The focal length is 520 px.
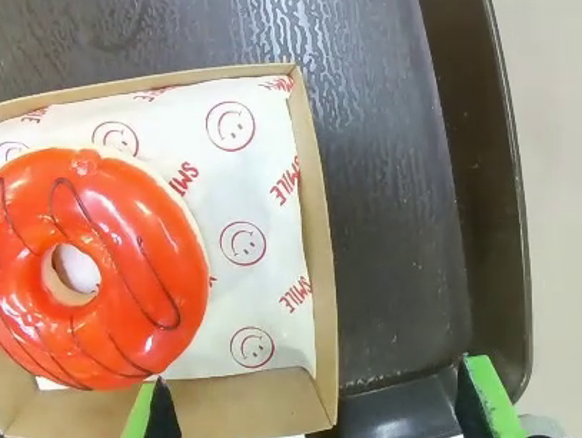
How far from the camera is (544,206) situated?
41.4 cm

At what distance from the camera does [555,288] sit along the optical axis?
17.12 inches

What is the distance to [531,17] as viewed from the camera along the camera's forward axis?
1.222 ft

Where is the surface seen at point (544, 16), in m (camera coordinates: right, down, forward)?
(0.211, -0.168, 0.373)

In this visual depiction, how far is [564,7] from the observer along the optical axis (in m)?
0.37

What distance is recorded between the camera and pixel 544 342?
449 millimetres

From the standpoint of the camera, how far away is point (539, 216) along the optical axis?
1.367ft

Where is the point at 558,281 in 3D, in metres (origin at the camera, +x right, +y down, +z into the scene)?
(0.247, 0.056, 0.433)

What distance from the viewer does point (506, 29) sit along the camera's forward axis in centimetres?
37.5

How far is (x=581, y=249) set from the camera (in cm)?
42.7

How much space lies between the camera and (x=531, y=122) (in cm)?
39.5
